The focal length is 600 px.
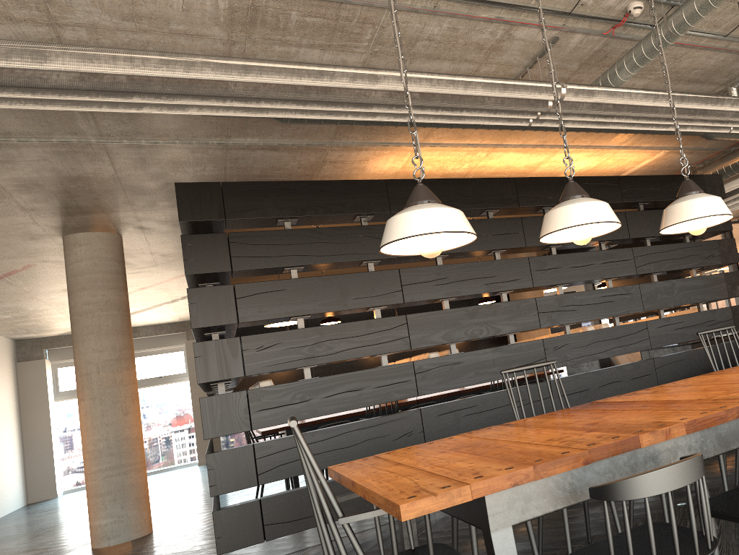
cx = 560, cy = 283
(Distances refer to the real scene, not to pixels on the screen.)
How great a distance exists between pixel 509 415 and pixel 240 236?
2.56 meters

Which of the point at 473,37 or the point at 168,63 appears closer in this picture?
the point at 168,63

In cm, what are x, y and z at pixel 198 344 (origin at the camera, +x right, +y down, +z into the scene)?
(-252, 42, 420)

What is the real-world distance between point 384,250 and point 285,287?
8.87ft

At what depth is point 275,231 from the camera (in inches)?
180

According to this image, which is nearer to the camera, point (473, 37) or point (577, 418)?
point (577, 418)

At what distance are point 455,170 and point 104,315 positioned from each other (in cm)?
381

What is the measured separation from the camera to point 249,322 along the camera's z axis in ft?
14.5

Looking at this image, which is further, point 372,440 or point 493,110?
point 372,440

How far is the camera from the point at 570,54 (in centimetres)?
423

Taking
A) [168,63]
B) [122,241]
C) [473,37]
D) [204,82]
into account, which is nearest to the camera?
[168,63]

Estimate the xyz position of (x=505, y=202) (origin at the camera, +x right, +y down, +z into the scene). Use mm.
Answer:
(-508, -751, 5587)

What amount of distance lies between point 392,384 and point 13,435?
35.1ft

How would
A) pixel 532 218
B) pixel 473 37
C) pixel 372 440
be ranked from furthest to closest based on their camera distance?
pixel 532 218 → pixel 372 440 → pixel 473 37

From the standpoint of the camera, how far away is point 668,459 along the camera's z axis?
6.39 feet

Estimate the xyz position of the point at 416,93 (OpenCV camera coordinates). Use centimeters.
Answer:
(-87, -114, 362)

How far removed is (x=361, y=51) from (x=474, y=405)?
2868mm

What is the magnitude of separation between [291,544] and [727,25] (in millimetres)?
4806

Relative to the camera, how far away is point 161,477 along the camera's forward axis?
1172cm

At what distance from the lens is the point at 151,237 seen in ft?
21.9

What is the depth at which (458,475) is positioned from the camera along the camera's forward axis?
172cm

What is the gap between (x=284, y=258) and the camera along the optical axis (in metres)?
4.57

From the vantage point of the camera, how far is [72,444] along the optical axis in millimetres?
12160
